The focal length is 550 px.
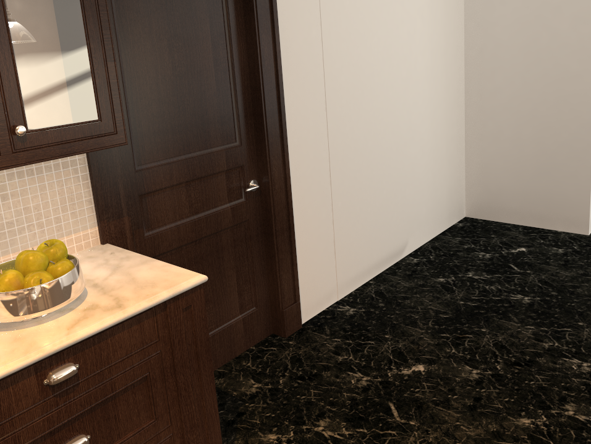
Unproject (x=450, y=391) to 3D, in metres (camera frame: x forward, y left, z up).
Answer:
(2.66, -0.73, -0.80)

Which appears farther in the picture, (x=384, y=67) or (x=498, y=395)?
(x=384, y=67)

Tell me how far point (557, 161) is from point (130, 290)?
3.74 m

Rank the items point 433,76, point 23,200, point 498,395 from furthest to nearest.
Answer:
point 433,76, point 498,395, point 23,200

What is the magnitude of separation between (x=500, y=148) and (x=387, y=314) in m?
2.07

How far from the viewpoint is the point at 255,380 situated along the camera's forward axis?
287cm

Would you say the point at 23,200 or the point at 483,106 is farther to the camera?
the point at 483,106

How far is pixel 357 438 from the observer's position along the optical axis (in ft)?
7.92

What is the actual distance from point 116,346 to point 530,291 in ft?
9.08

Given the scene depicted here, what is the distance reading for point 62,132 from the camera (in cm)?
175

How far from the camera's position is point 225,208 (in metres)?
2.86

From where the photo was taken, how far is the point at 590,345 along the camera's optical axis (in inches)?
115

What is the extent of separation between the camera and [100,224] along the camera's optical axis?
7.27 ft

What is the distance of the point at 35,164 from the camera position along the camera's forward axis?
6.55 ft

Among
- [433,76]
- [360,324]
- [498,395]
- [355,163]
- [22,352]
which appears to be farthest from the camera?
[433,76]

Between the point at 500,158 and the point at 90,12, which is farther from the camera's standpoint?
the point at 500,158

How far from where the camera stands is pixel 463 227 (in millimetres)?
4757

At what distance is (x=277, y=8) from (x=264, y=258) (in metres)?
1.37

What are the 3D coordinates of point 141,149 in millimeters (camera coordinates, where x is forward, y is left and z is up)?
(2430, 690, 324)

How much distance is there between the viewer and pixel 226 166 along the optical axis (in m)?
2.81

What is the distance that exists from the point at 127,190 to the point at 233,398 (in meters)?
1.13

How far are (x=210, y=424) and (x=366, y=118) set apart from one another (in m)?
2.23

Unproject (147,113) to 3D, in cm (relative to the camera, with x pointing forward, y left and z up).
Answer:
(242, 66, 49)
